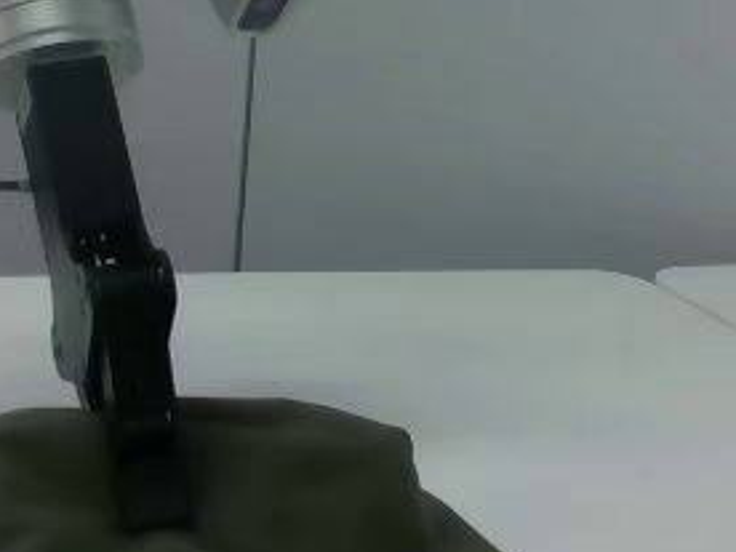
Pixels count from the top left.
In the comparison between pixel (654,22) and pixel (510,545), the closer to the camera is pixel (510,545).
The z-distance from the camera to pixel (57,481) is 46.5 cm.
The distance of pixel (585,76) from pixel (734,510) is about 43.4 cm.
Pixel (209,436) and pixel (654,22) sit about 57.5 cm from each other.
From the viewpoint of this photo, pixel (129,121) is 101.7 cm away.
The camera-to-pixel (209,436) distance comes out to 49.0 cm.
